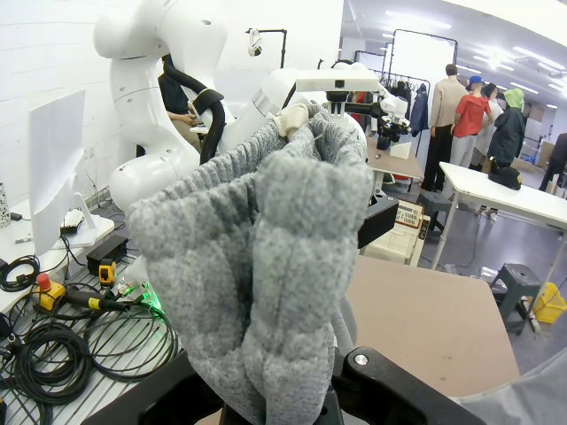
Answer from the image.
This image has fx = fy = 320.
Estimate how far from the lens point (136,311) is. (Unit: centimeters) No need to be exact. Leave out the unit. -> 73
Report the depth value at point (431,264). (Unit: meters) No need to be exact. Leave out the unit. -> 2.50
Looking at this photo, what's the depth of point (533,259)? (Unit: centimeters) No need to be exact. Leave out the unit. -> 262
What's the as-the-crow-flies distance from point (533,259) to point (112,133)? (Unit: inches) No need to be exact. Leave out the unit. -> 177
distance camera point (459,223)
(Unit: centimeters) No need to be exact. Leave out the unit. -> 325
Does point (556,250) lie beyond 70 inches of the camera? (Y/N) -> Y
